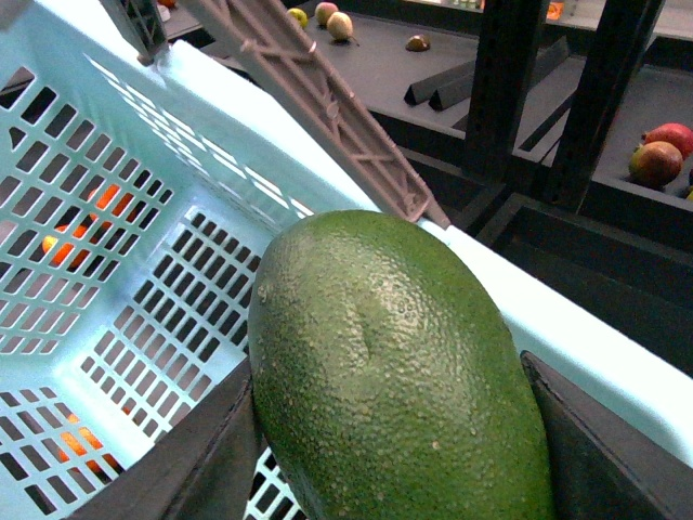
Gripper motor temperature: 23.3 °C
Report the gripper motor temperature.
23.3 °C

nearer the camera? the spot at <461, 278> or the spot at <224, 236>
The spot at <461, 278>

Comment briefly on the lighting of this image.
Bright enough, with glossy highlights on the fruit

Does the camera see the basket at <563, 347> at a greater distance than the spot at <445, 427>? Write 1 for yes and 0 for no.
1

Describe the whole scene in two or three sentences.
A glossy dark green fruit fills the foreground, with dark gripper parts on either side of it. Behind it is a pale blue basket with slotted sides and a brown handle. Dark shelves in the background hold a few scattered round fruits.

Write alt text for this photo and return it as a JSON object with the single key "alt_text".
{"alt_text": "A dark green, avocado-like fruit close to the camera above a pale blue perforated basket, with dark display shelves behind."}

